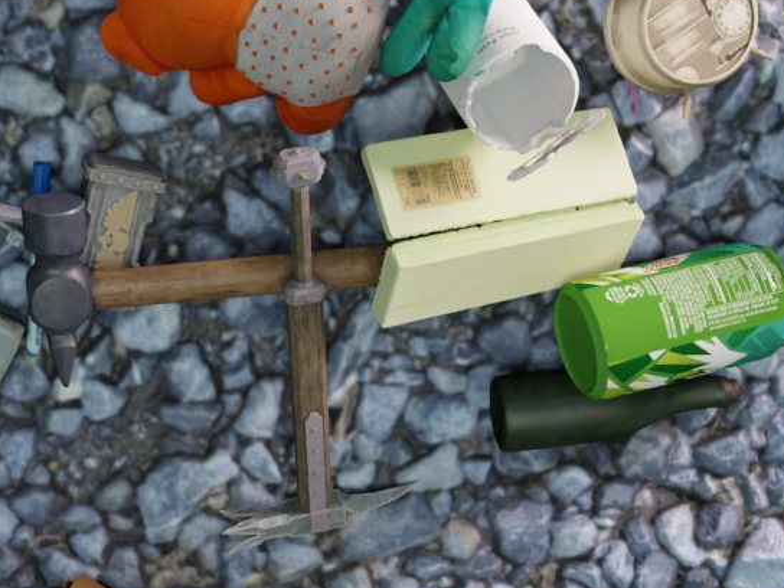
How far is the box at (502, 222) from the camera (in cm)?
87.6
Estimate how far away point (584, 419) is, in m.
0.915
